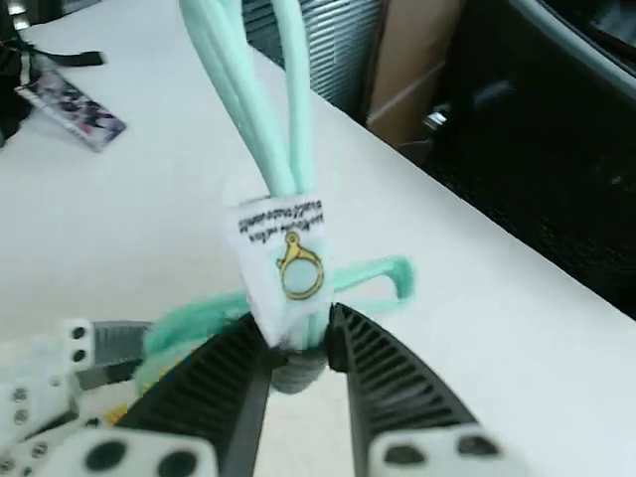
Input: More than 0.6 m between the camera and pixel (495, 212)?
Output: yes
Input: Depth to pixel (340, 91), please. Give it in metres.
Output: 1.261 m
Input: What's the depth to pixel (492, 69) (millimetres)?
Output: 562 mm
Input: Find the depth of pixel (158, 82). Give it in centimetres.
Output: 57.6 cm
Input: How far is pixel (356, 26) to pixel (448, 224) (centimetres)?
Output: 80.0 cm
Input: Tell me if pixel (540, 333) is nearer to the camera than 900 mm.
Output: yes
